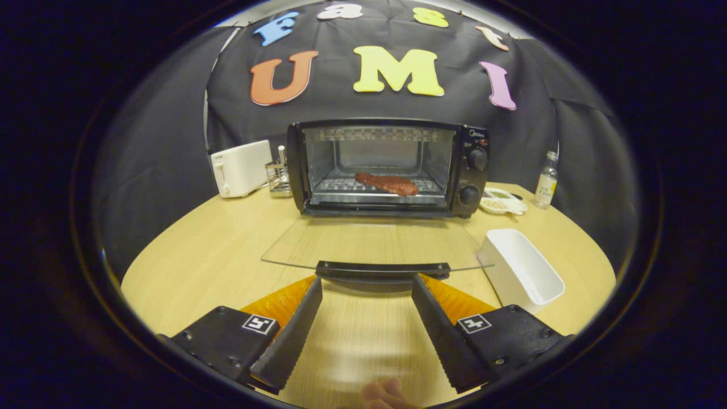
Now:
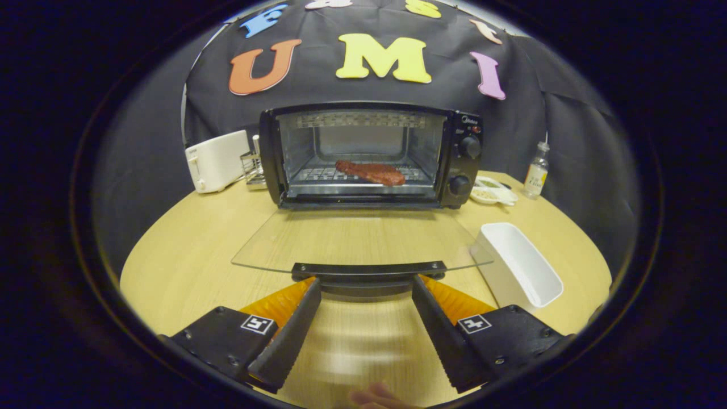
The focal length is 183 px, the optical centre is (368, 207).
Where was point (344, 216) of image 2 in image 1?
[362, 223]
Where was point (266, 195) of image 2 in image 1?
[289, 202]
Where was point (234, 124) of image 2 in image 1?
[257, 133]
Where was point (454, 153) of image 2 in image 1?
[463, 165]
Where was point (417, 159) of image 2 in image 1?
[430, 171]
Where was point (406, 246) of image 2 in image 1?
[418, 250]
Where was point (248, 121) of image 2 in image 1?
[271, 131]
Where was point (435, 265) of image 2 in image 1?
[441, 266]
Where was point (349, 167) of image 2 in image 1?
[367, 179]
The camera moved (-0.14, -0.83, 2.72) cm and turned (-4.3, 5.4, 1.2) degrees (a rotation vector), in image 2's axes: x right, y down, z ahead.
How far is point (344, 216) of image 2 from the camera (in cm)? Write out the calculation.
Same point in image 1: (362, 223)
Lens distortion: small
With the camera's turn undone = (362, 223) rotated by (4.3, -5.4, -1.2) degrees = (345, 210)
Parallax in y = 210 − 216 = -6 px, too small to triangulate
Depth by eye ≈ 29.6 cm
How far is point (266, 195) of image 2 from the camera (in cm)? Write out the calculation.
Same point in image 1: (289, 202)
Lens distortion: too large to triangulate
Depth by eye ≈ 36.6 cm
